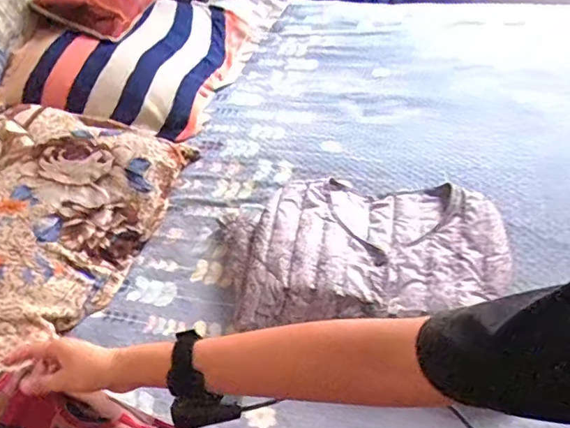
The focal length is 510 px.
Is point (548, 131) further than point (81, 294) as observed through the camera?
Yes

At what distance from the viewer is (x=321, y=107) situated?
46.54 inches

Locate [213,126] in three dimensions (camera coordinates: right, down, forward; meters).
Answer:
(-0.159, -0.186, 1.113)

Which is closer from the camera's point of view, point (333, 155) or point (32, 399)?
point (32, 399)

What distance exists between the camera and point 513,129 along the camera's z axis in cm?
112.2

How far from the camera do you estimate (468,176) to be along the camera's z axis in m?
1.000

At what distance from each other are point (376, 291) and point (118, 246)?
42.5 centimetres

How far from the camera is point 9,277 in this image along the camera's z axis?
67.6 cm

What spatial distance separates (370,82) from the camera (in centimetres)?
129.3

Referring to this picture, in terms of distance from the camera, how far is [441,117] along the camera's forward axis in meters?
1.145

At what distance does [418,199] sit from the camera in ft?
2.859

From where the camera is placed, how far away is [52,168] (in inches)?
34.53

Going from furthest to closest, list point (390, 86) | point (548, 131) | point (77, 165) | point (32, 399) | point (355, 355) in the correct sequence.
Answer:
point (390, 86)
point (548, 131)
point (77, 165)
point (32, 399)
point (355, 355)

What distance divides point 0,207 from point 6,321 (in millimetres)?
242

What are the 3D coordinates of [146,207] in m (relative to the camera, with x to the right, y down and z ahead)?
(-0.251, -0.012, 0.896)

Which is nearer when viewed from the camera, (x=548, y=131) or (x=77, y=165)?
(x=77, y=165)

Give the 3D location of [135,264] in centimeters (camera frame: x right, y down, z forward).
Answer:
(-25.5, 8.5, 82.9)

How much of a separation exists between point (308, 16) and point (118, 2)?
623 millimetres

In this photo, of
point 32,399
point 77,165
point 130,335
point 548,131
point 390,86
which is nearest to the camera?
point 32,399

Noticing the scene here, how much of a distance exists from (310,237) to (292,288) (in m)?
0.100

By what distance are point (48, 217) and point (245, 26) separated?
88.3 cm

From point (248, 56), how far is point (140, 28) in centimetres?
28.6

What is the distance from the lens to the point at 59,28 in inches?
45.08
